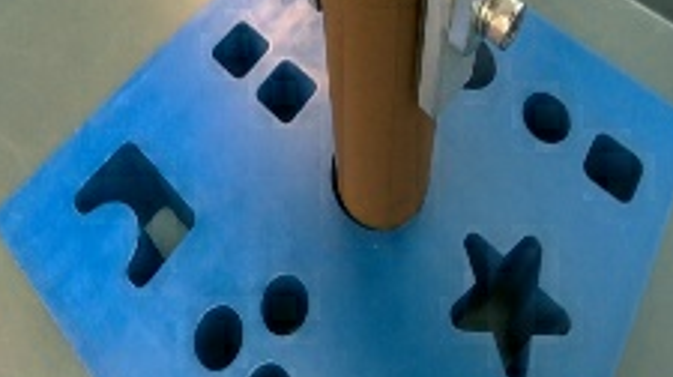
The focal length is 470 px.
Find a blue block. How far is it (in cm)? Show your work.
Location: (189, 243)
Edges: (55, 155), (620, 351)
Apparent size = √((620 - 55)² + (351 - 155)²) = 598 px
Actual size ≈ 24.3 cm
Depth = focal length · actual size / apparent size = 470 · 24.3 / 598 = 19.1 cm
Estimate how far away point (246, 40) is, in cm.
25.0
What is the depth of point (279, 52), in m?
0.235
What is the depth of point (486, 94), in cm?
22.3
